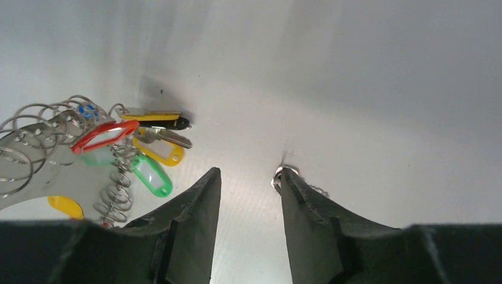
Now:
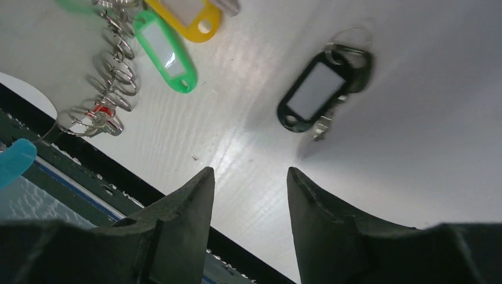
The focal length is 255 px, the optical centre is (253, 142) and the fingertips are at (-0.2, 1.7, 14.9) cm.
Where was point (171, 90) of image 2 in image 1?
[156, 197]
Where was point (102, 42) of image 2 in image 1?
[108, 181]
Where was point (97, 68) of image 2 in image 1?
[102, 198]
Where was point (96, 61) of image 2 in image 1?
[102, 193]
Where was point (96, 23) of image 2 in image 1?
[107, 170]
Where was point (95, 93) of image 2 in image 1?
[99, 215]
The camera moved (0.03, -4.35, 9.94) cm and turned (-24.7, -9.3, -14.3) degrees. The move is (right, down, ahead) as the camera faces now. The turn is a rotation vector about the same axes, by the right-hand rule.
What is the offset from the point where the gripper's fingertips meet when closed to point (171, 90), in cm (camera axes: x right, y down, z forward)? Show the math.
Same point in image 1: (156, 197)
Lens distortion: small
Without the rotation = (156, 197) rotated by (24.7, 9.3, 14.3) degrees = (203, 66)
Disparity in x = 203 - 171 = 32 px
Pixels from centre = 203 - 253 = -50 px
Depth = (focal length * move right - pixels from centre * move ahead) / disparity = (255 * 0.03 - (-50) * 9.94) / 32 = (7.65 - (-497)) / 32 = 504.65 / 32 = 15.8 cm
Right of the camera = (x - centre x) * depth / focal length = (171 - 253) * 15.8 / 255 = -5.1 cm
Down from the camera = (y - centre y) * depth / focal length = (90 - 142) * 15.8 / 255 = -3.2 cm
Offset = (right, down, depth) - fingertips = (-5.1, -3.2, 15.8) - (-0.2, 1.7, 14.9) = (-4.9, -4.9, 0.9) cm
If I closed now, would that point be between the fingertips? no
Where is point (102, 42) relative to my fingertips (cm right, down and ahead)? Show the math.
Same point in image 1: (108, 181)
Lens distortion: small
Without the rotation = (108, 181) rotated by (24.7, 9.3, 14.3) degrees = (161, 39)
Disparity in x = 161 - 102 = 59 px
Pixels from centre = 161 - 253 = -92 px
Depth = (focal length * move right - pixels from centre * move ahead) / disparity = (255 * 0.03 - (-92) * 9.94) / 59 = (7.65 - (-914.48)) / 59 = 922.13 / 59 = 15.6 cm
Right of the camera ~ -9.4 cm
Down from the camera ~ -6.2 cm
Offset = (right, down, depth) - fingertips = (-9.4, -6.2, 15.6) - (-0.2, 1.7, 14.9) = (-9.2, -7.9, 0.7) cm
If I closed now, would that point be between the fingertips? no
